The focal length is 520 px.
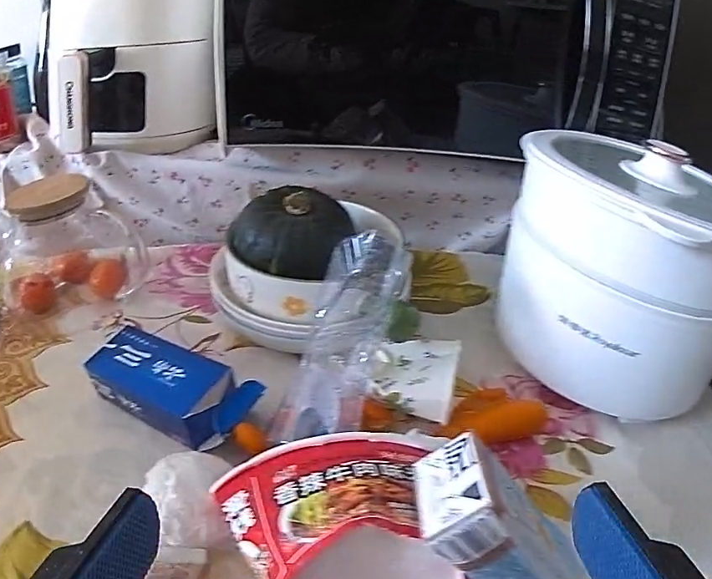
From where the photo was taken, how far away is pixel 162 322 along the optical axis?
44.8 cm

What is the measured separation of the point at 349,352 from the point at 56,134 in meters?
0.529

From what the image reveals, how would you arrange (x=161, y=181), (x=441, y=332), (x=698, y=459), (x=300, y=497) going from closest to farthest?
1. (x=300, y=497)
2. (x=698, y=459)
3. (x=441, y=332)
4. (x=161, y=181)

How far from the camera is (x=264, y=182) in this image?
0.541 m

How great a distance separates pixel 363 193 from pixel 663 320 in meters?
0.339

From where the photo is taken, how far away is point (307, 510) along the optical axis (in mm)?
211

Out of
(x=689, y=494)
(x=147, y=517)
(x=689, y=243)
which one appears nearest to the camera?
(x=147, y=517)

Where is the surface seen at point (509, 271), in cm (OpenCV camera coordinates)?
(12.6, -1.7, 41.4)

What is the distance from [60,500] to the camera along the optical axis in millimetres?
276

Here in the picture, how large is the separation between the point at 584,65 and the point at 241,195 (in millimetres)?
384

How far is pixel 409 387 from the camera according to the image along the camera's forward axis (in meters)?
0.335

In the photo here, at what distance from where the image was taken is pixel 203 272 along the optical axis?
1.714 feet

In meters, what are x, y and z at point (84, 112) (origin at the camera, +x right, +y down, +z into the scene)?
(-0.295, -0.202, 0.488)

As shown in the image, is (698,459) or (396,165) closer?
(698,459)

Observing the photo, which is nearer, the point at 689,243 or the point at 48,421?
the point at 689,243

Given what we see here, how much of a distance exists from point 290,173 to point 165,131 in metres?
0.174

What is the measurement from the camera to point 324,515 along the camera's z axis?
0.672 ft

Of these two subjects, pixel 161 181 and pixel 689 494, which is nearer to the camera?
pixel 689 494

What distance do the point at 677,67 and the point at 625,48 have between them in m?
0.328

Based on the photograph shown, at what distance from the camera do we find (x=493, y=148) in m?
0.505

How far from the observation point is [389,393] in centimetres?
33.4

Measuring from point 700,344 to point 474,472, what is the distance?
0.235m

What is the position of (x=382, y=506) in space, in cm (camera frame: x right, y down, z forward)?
(1.1, 9.0, 20.1)
